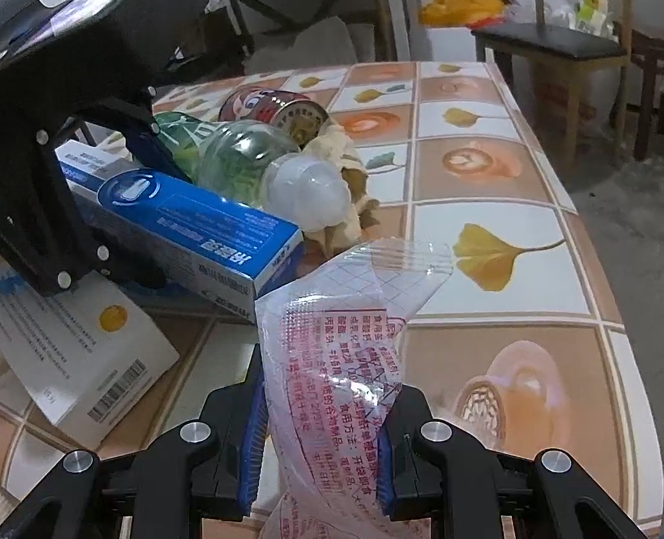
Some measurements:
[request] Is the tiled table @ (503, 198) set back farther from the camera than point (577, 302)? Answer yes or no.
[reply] yes
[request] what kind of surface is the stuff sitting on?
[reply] It's a table with a tile-pattern top in brown and white squares, printed with leaves and coffee cups.
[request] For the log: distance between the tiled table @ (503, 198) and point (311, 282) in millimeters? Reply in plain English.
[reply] Around 169 millimeters.
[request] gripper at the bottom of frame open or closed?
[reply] Partly closed, around a plastic packet
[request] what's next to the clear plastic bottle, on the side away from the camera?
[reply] A dark red metal can is lying just behind the bottle.
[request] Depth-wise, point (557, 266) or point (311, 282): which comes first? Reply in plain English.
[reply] The nearer one is point (311, 282).
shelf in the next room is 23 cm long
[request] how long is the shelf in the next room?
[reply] The shelf is 23 cm long.
